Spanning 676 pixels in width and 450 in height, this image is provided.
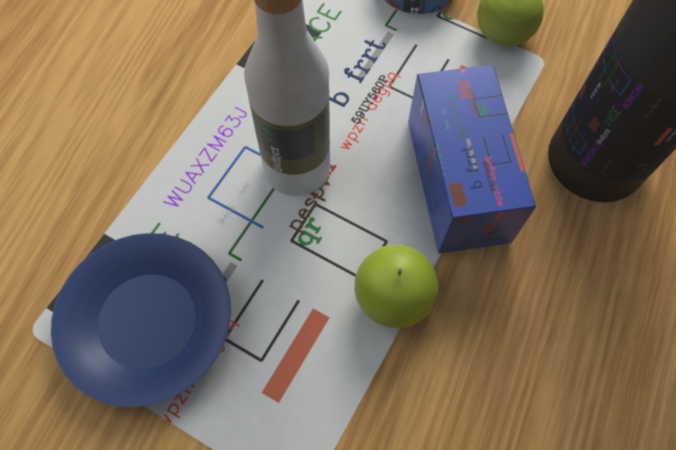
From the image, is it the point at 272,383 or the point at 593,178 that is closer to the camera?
the point at 272,383

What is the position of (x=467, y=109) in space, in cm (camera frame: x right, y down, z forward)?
(10.4, -9.3, 52.3)

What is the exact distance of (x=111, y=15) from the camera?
65.5cm

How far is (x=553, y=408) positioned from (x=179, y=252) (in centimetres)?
32.2

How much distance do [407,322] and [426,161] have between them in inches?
5.54

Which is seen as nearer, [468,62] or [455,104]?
[455,104]

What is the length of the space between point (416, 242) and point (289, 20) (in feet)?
0.776

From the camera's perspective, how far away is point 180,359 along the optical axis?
0.510 meters

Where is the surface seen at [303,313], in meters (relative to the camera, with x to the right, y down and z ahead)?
(-0.028, 0.073, 0.533)

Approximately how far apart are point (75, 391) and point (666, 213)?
20.28 inches

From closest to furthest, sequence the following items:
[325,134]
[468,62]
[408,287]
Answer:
[408,287] < [325,134] < [468,62]

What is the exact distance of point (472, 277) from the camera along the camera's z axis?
1.794 ft

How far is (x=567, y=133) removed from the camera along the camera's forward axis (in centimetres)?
54.4

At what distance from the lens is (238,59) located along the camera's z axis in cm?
63.5

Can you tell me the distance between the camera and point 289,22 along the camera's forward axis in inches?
15.52

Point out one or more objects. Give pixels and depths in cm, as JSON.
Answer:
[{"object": "plate", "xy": [141, 320], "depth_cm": 52.6}]

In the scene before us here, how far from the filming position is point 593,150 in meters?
0.519

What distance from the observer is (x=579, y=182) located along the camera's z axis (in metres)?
0.561
